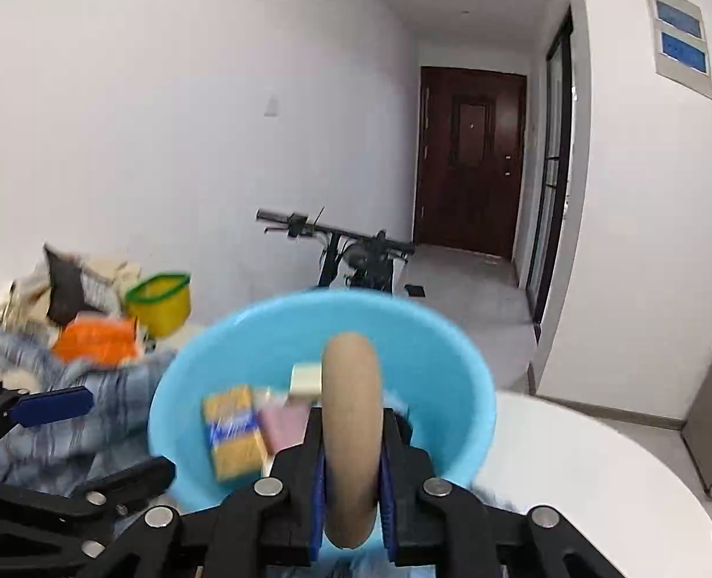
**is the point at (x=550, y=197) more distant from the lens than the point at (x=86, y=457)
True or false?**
true

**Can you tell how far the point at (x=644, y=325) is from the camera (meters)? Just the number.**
1.22

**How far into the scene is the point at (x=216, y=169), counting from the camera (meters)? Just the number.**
1.09

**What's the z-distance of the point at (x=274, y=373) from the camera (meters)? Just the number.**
0.42

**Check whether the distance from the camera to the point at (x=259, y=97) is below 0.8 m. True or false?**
false

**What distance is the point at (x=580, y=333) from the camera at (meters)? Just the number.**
1.37

